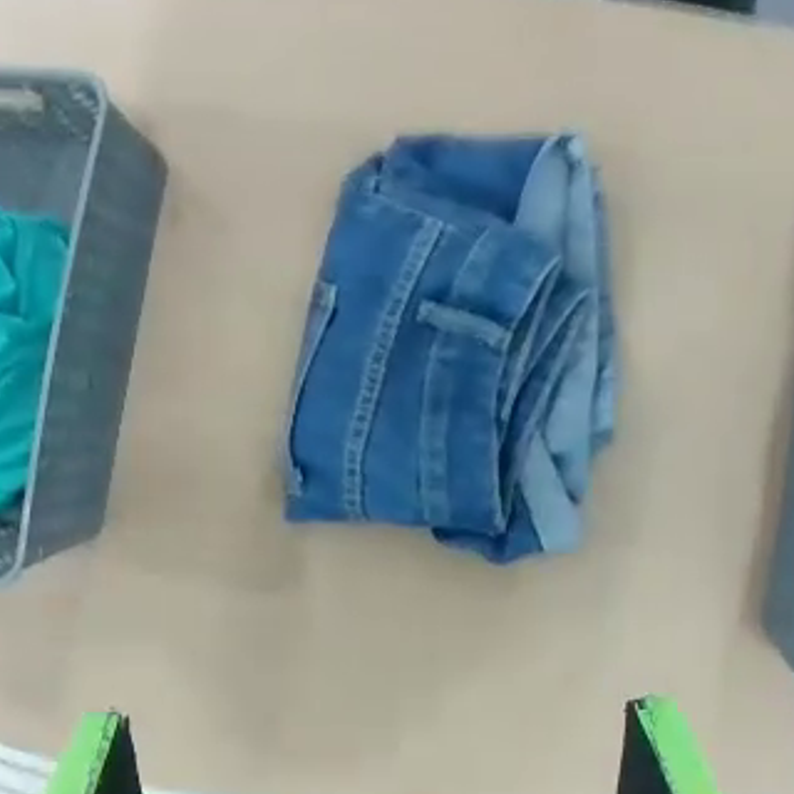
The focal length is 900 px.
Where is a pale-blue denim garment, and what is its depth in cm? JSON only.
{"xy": [455, 383], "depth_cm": 51.9}
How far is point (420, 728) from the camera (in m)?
0.576
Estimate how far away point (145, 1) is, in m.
0.594
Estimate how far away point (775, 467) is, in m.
0.536
